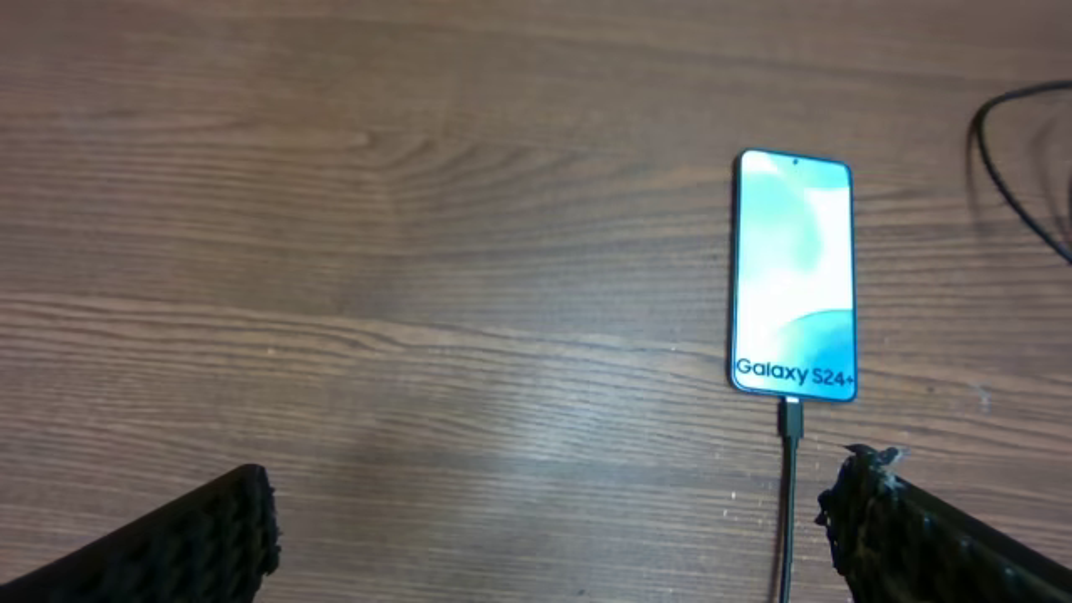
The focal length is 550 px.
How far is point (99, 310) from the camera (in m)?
0.308
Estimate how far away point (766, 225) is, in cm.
34.1
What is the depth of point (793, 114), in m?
0.375
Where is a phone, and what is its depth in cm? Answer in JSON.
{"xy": [794, 262], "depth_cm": 33.6}
